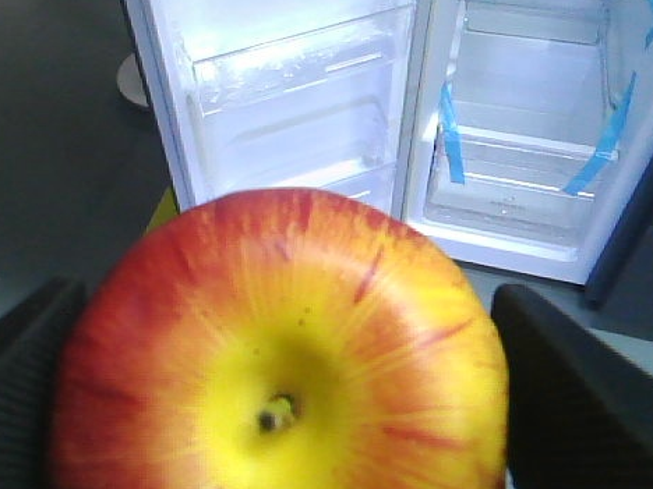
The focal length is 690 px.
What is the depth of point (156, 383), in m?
0.093
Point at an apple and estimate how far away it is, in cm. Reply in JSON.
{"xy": [283, 355], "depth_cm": 9.6}
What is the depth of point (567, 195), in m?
1.238
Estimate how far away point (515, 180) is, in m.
1.240
